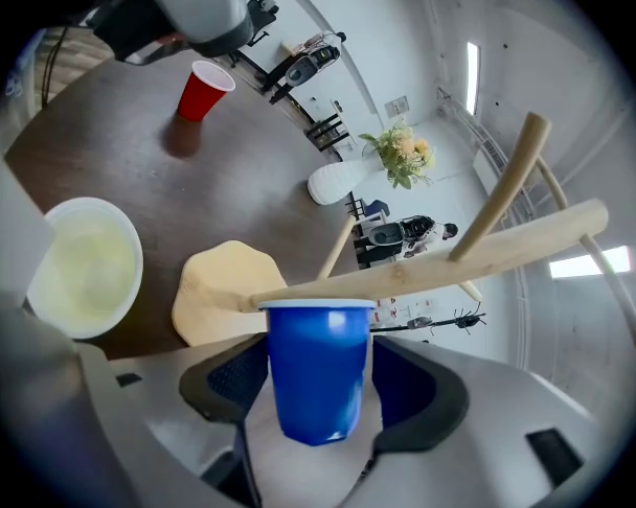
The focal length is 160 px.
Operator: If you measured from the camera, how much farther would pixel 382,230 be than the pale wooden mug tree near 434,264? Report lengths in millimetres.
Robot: 1941
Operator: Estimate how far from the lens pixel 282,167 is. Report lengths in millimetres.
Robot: 329
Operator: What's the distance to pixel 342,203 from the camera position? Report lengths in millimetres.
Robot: 616
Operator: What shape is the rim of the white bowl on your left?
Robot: The bowl's rim is round.
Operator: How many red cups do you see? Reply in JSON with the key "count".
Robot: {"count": 1}
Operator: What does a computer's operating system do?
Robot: It manages the computer's hardware and lets other programs run on it.
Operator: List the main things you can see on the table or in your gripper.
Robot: Two cups, a bowl, a wooden rack, a vase of flowers
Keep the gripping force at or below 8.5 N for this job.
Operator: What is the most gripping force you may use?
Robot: The most gripping force I may use is 8.5 N.
